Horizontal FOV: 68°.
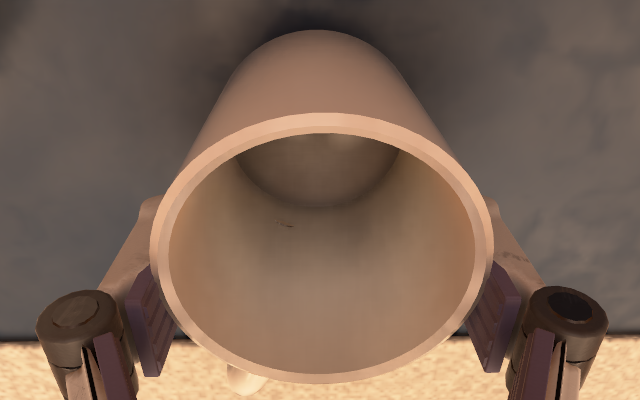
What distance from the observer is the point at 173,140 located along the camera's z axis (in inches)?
7.13

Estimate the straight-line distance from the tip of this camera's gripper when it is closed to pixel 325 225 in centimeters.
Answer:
4.4

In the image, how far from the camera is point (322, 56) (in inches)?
4.91

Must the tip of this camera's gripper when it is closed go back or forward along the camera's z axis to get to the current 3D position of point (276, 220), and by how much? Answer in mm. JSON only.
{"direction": "forward", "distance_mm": 40}

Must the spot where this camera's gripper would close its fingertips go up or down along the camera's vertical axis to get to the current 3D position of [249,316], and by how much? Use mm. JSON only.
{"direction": "down", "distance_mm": 20}

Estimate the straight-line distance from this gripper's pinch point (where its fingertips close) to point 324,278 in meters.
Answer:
0.02

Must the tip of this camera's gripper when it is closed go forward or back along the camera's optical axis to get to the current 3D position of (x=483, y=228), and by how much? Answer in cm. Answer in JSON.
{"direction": "back", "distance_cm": 3.6}

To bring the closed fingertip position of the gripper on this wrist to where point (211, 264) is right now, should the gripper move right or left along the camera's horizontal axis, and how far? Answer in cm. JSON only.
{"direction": "left", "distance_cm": 3.0}

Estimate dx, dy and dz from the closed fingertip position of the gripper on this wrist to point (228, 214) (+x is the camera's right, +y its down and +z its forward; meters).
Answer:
(-0.030, -0.008, 0.019)

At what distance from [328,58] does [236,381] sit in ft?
0.32

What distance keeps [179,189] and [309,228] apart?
0.09 m

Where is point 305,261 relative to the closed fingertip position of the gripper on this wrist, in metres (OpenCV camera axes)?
(-0.005, 0.008, 0.026)

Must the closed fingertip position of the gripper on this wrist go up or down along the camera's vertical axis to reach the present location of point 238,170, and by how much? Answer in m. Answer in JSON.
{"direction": "up", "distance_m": 0.024}

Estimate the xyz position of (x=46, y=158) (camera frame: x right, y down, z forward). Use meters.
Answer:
(-0.105, -0.016, 0.184)

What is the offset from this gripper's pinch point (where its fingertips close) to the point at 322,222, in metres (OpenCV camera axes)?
(0.001, -0.004, 0.046)

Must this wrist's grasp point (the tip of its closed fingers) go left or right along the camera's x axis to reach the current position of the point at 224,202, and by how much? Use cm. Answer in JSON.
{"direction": "left", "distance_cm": 3.1}

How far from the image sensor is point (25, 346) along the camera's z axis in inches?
9.05

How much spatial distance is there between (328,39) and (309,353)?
0.09 metres

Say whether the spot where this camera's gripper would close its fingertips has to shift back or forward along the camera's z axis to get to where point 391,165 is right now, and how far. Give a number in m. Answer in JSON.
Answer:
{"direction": "forward", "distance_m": 0.046}

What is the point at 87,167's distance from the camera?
0.19 meters
